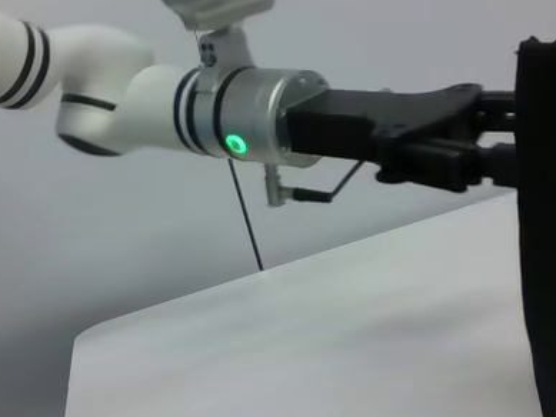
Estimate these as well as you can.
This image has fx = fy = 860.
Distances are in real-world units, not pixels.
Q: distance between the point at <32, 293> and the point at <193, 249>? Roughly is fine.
0.16 meters

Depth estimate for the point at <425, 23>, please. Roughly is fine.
0.86 meters

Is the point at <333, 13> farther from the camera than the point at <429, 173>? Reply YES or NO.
YES

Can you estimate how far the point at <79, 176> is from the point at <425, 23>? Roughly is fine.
0.37 meters

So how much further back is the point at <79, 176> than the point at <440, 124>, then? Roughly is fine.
0.36 meters

